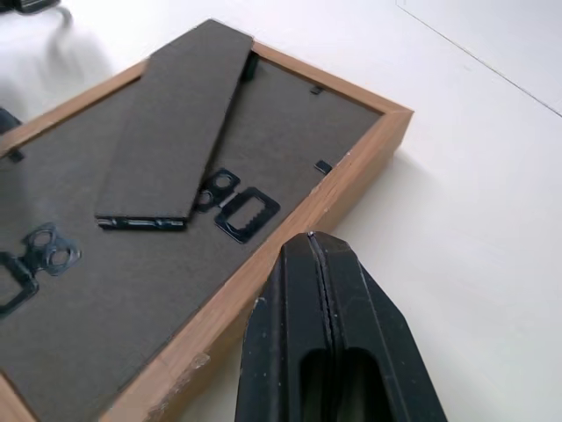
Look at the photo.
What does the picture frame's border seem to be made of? Wood
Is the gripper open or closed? Closed
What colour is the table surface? White
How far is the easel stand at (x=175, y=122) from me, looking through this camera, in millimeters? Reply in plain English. It's roughly 146 mm from the lens.
